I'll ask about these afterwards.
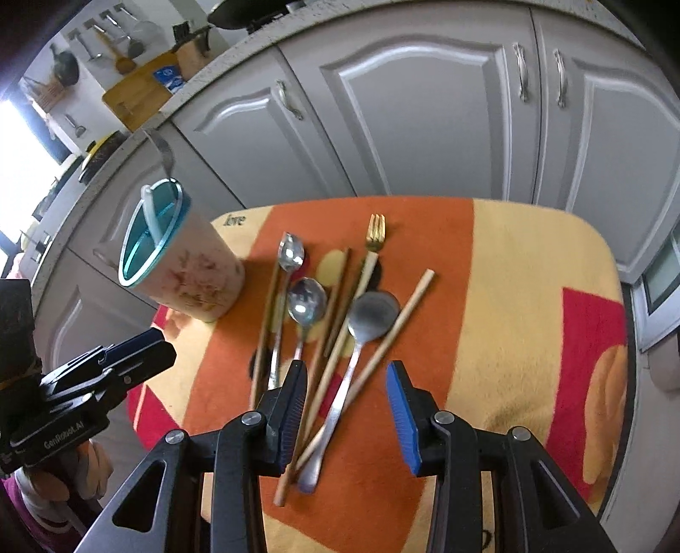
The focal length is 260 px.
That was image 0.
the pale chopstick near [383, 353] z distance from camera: 0.193 m
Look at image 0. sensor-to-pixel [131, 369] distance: 0.115 m
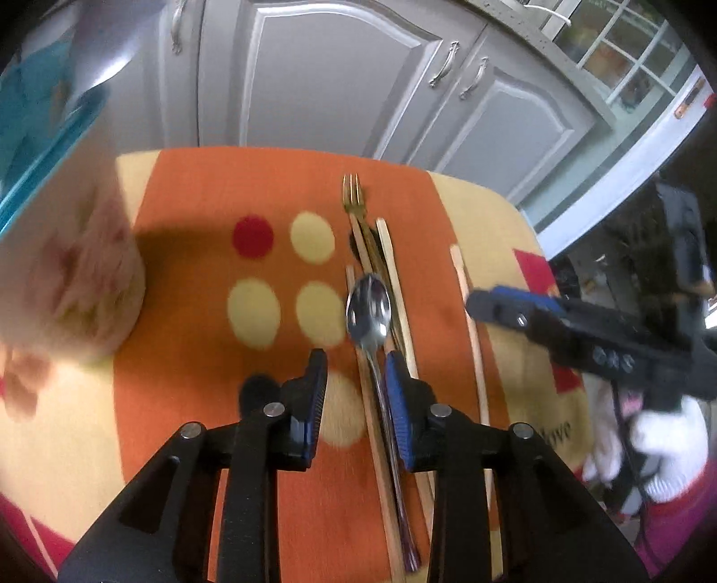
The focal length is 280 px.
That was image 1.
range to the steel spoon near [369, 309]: 0.152 m
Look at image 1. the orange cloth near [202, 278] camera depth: 0.150 m
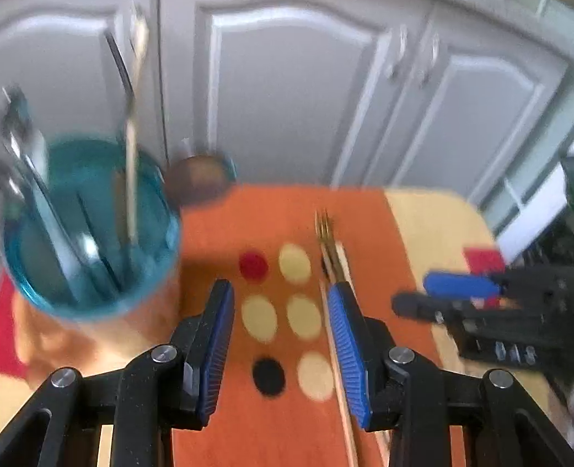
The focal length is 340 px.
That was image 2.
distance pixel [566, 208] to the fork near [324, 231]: 0.760 m
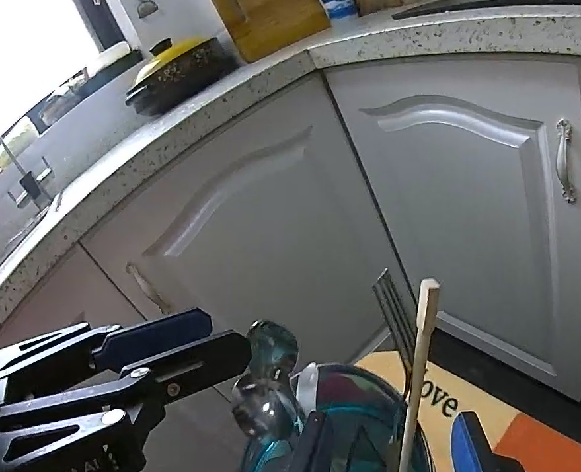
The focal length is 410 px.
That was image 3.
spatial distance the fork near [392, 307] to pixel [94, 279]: 0.523 m
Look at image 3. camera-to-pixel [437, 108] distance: 0.515 m
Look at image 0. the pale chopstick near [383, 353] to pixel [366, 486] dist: 0.101 m
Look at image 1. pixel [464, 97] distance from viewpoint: 0.411 m
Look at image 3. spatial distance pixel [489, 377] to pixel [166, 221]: 0.738 m
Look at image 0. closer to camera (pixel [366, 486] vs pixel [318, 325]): pixel [366, 486]
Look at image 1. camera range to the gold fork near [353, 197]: 0.212 m
